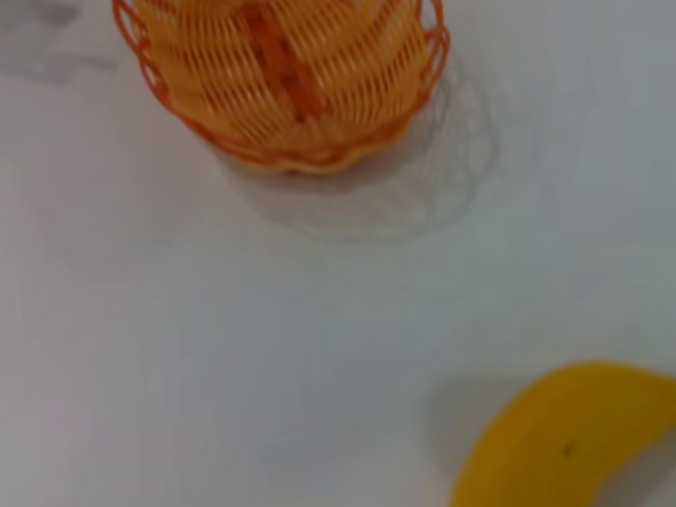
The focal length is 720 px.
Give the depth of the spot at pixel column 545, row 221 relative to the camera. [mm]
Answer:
285 mm
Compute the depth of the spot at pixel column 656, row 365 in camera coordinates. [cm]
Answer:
25.2 cm
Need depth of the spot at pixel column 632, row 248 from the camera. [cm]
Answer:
27.7 cm
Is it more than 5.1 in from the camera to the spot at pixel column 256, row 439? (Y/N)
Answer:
Y
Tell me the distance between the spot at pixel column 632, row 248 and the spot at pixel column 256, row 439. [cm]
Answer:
15.8 cm
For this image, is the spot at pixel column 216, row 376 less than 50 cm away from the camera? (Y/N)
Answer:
Y
